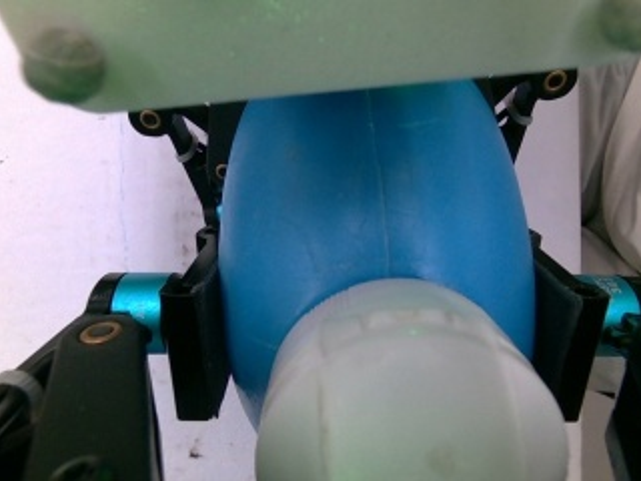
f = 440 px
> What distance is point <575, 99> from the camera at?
About 0.285 m
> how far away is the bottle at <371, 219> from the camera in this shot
About 0.075 m
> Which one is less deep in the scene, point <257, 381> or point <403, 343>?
Point <403, 343>
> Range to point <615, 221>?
About 0.387 m
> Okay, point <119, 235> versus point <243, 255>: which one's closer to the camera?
Point <243, 255>
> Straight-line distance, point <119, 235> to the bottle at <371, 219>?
About 0.251 m
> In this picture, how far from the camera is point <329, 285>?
About 0.075 m
